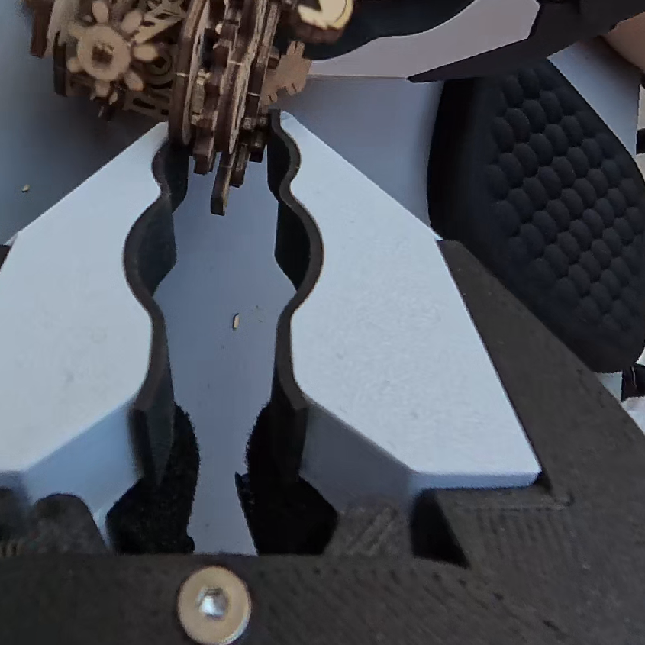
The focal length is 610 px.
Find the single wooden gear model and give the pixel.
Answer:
(174,16)

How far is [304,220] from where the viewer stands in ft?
0.324

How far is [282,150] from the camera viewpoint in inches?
4.60

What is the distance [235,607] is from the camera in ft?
0.189

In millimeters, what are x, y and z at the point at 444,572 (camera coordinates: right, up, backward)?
(10, -20, -61)

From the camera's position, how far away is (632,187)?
1.162ft

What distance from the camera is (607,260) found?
33.1 cm

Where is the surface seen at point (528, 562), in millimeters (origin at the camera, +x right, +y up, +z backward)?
(18, -20, -66)

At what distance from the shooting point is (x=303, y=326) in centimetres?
8.3

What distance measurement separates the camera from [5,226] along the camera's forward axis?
0.452 feet

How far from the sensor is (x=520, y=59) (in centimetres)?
19.3
